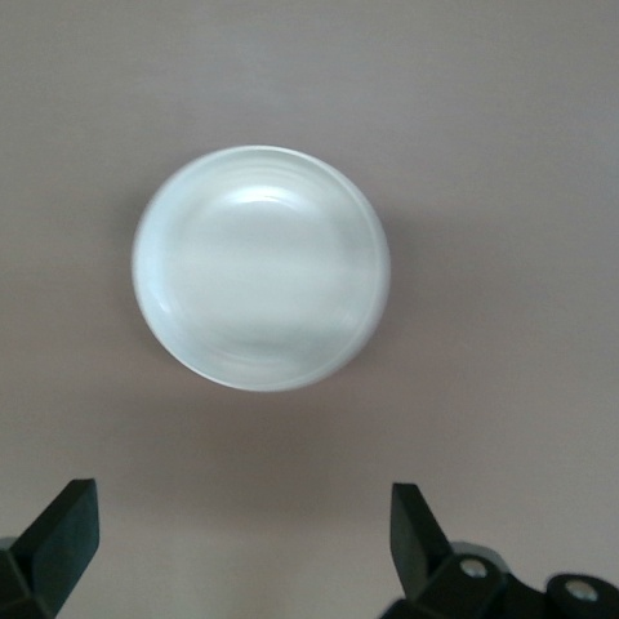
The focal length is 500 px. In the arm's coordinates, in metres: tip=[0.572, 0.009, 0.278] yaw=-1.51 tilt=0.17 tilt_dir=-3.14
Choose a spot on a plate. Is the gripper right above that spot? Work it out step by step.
Plate: pixel (262, 263)
Spot straight below the gripper: (268, 294)
Offset right in the image ≈ -0.004 m
Offset up in the image ≈ 0.025 m
Image right, in the arm's axes = (cos(yaw), sin(yaw)) = (cos(-1.51), sin(-1.51)) = (0.061, -0.998)
Image up, in the arm's axes = (-sin(yaw), cos(yaw)) = (0.998, 0.061)
Move = offset right × image right + offset up × image up = -0.004 × (0.061, -0.998) + 0.025 × (0.998, 0.061) = (0.025, 0.006) m
New position = tip + move = (0.572, 0.009) + (0.025, 0.006) = (0.597, 0.015) m
Length of the move = √(0.025² + 0.006²) = 0.026 m
Lined up (within 0.02 m)? 0.026 ≥ 0.02, so no
